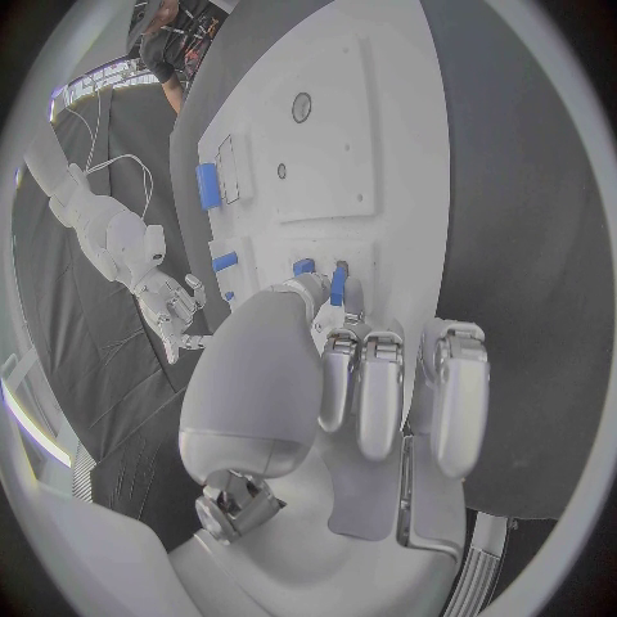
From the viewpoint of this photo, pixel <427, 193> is 9.0 centimeters away.
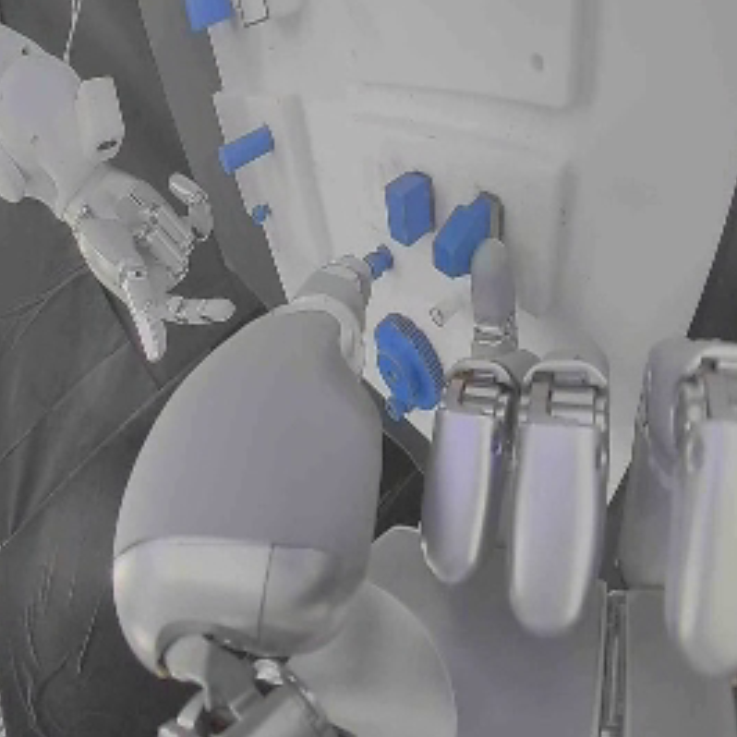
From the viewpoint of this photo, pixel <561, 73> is 8.4 centimeters away.
